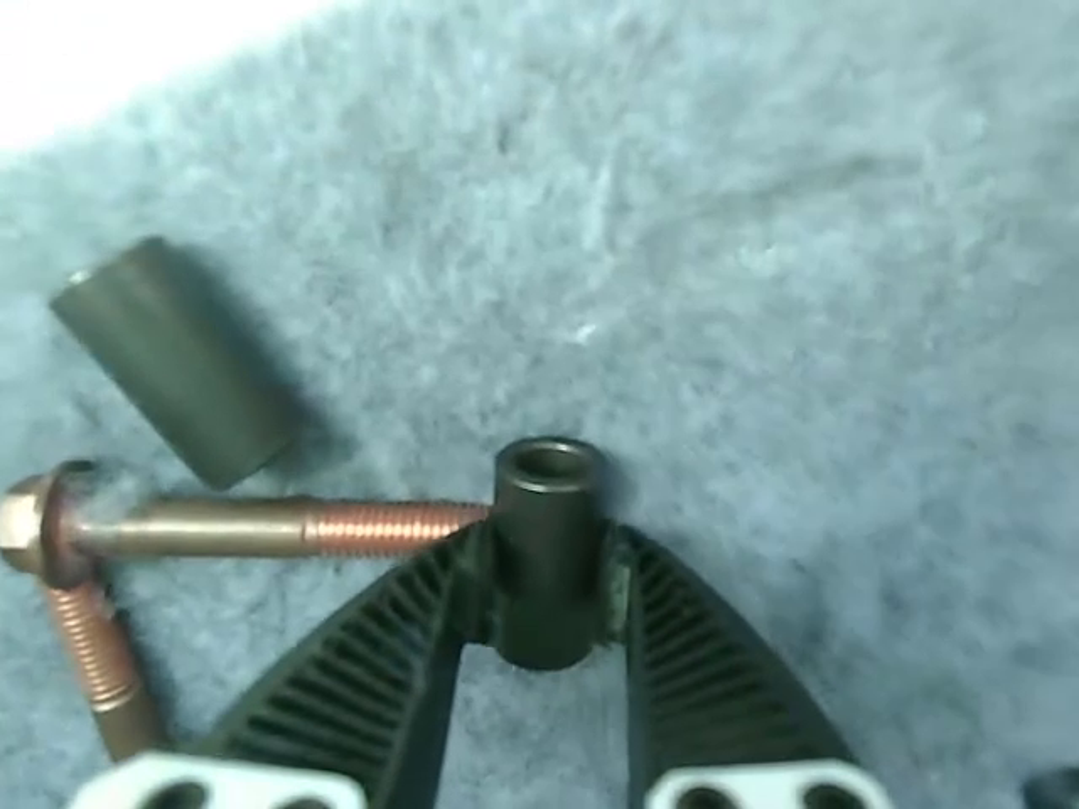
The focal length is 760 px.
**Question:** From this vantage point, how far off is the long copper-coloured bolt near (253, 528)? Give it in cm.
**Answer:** 11.5 centimeters

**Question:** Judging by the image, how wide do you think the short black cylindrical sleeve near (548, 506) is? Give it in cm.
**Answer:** 1.7 centimeters

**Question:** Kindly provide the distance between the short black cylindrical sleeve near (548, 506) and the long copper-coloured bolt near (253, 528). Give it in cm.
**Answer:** 4.6 centimeters

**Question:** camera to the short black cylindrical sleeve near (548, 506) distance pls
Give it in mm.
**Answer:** 107 millimeters

